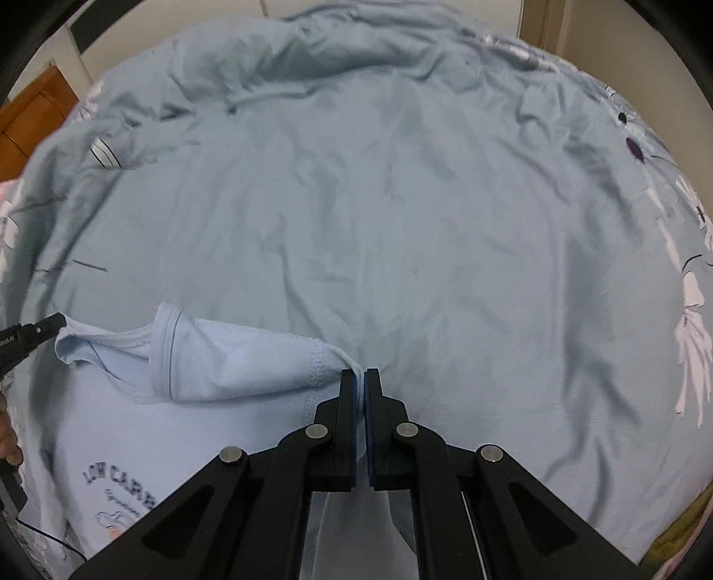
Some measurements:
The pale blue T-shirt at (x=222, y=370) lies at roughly 12.2 cm from the camera.
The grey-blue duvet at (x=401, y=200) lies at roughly 16.6 cm from the camera.
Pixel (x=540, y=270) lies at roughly 13.5 cm from the camera.
